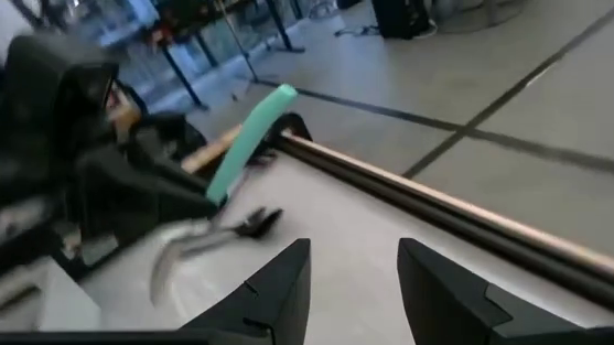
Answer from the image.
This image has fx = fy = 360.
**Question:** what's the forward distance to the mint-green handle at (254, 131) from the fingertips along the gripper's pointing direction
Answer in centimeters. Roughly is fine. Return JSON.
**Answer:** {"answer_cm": 11}

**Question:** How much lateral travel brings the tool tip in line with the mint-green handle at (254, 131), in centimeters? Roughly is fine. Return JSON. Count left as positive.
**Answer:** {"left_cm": 5}

